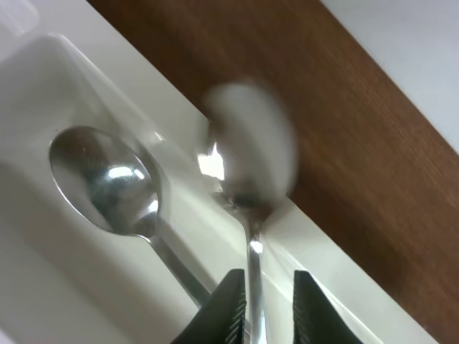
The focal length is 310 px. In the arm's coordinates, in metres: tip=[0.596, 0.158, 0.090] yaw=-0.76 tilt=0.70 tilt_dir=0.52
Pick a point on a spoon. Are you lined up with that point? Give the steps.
Spoon: at (108, 185)
Where the gripper would land if it went straight down: (228, 266)
Error right in the image ≈ -0.068 m
Error up in the image ≈ 0.042 m
Image right, in the arm's axes = (cos(yaw), sin(yaw)) = (cos(-0.76), sin(-0.76)) = (0.725, -0.689)
Image up, in the arm's axes = (-sin(yaw), cos(yaw)) = (0.689, 0.725)
Move = error right × image right + error up × image up = -0.068 × (0.725, -0.689) + 0.042 × (0.689, 0.725) = (-0.020, 0.077) m
Target = tip + move = (0.596, 0.158) + (-0.020, 0.077) = (0.576, 0.235) m
Distance to move = √((-0.020)² + 0.077²) = 0.080 m
Lined up (within 0.02 m)? 0.080 ≥ 0.02, so no
